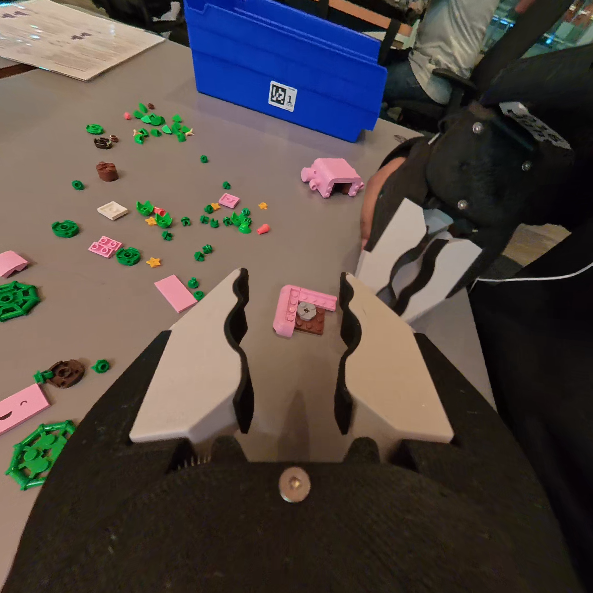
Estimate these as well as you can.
What distance is the pink-brown assembly at 302,312 from the camera at?

Around 8.3 in.

Judging from the image, how far is the grey table at 284,162 from the blue bin at 284,73?

Around 5.6 in.

Now determine: the spot at pixel 253,285 or the spot at pixel 153,305, which is farther from the camera?

The spot at pixel 253,285.

So how far away from us is the blue bin at 284,73 in this picture?

Around 15.3 in.

Quick check: how far is the spot at pixel 489,10 from the pink-brown assembly at 302,312?

Around 74.4 in.

How much further from the lens than the spot at pixel 30,491 is the grey table at 284,162?

Around 9.4 in.

Quick one: depth of the spot at pixel 556,286?

Around 8.9 in.

